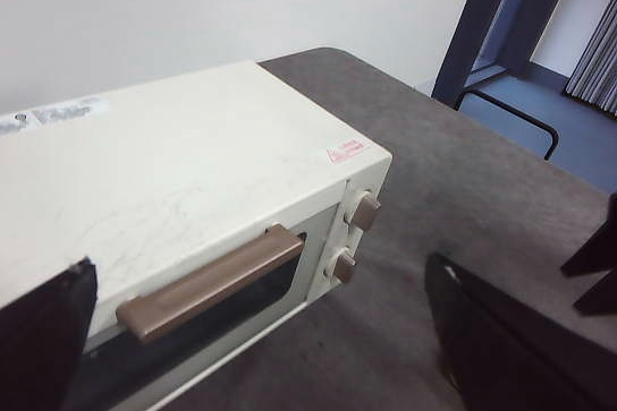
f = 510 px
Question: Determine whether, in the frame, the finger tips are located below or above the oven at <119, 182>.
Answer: below

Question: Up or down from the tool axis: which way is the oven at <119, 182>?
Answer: down

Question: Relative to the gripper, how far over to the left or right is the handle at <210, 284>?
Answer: left 3 cm

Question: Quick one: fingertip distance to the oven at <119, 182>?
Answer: ~27 cm

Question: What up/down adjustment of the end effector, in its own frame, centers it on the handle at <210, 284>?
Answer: down 12 cm

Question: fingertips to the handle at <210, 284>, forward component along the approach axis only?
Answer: ~17 cm

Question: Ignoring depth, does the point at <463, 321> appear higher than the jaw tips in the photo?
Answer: no

